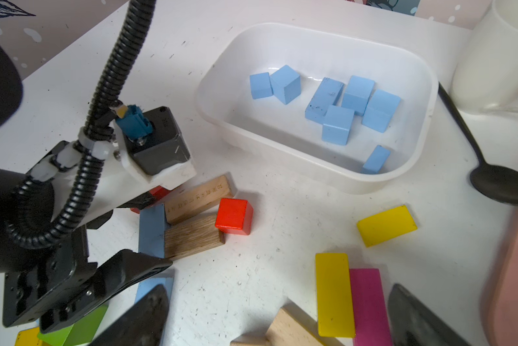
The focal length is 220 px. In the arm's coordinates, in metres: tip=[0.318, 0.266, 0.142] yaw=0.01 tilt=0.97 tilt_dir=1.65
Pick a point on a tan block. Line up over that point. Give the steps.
Tan block: at (299, 339)
Where the gripper would land: (292, 299)
Gap right in the image ≈ 0.005 m
Gap up in the image ≈ -0.028 m
Image right, in the arm's axes = (cos(yaw), sin(yaw)) = (cos(0.01), sin(0.01)) = (1.000, 0.010)
Image up, in the arm's axes = (-sin(yaw), cos(yaw)) = (-0.010, 1.000)
Move = gap right · image right + gap up · image up = 0.005 · (1.000, 0.010) + (-0.028) · (-0.010, 1.000) = (0.005, -0.028) m
Target = tip + move = (0.318, 0.266) + (0.005, -0.028) = (0.323, 0.238) m
Distance to move = √(0.005² + (-0.028)²) = 0.028 m
Lined up to begin with (within 0.02 m)? 0.028 ≥ 0.02, so no
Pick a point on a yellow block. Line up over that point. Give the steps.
Yellow block: at (334, 295)
Where the gripper would land: (292, 299)
Gap right in the image ≈ 0.036 m
Gap up in the image ≈ 0.002 m
Image right, in the arm's axes = (cos(yaw), sin(yaw)) = (cos(0.01), sin(0.01)) = (1.000, 0.010)
Image up, in the arm's axes = (-sin(yaw), cos(yaw)) = (-0.010, 1.000)
Move = gap right · image right + gap up · image up = 0.036 · (1.000, 0.010) + 0.002 · (-0.010, 1.000) = (0.036, 0.002) m
Target = tip + move = (0.318, 0.266) + (0.036, 0.002) = (0.354, 0.268) m
Distance to move = √(0.036² + 0.002²) = 0.036 m
Lined up to begin with (within 0.02 m)? 0.036 ≥ 0.02, so no
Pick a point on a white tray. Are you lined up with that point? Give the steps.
White tray: at (265, 125)
Where the gripper would land: (292, 299)
Gap right in the image ≈ -0.032 m
Gap up in the image ≈ 0.193 m
Image right, in the arm's axes = (cos(yaw), sin(yaw)) = (cos(0.01), sin(0.01)) = (1.000, 0.010)
Image up, in the arm's axes = (-sin(yaw), cos(yaw)) = (-0.010, 1.000)
Move = gap right · image right + gap up · image up = -0.032 · (1.000, 0.010) + 0.193 · (-0.010, 1.000) = (-0.034, 0.193) m
Target = tip + move = (0.318, 0.266) + (-0.034, 0.193) = (0.284, 0.459) m
Distance to move = √((-0.034)² + 0.193²) = 0.196 m
Lined up (within 0.02 m)? 0.196 ≥ 0.02, so no
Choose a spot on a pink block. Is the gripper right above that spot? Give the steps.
Pink block: at (370, 312)
Where the gripper would land: (292, 299)
Gap right in the image ≈ 0.066 m
Gap up in the image ≈ -0.010 m
Image right, in the arm's axes = (cos(yaw), sin(yaw)) = (cos(0.01), sin(0.01)) = (1.000, 0.010)
Image up, in the arm's axes = (-sin(yaw), cos(yaw)) = (-0.010, 1.000)
Move = gap right · image right + gap up · image up = 0.066 · (1.000, 0.010) + (-0.010) · (-0.010, 1.000) = (0.066, -0.009) m
Target = tip + move = (0.318, 0.266) + (0.066, -0.009) = (0.384, 0.257) m
Distance to move = √(0.066² + (-0.009)²) = 0.067 m
Lined up (within 0.02 m)? 0.067 ≥ 0.02, so no
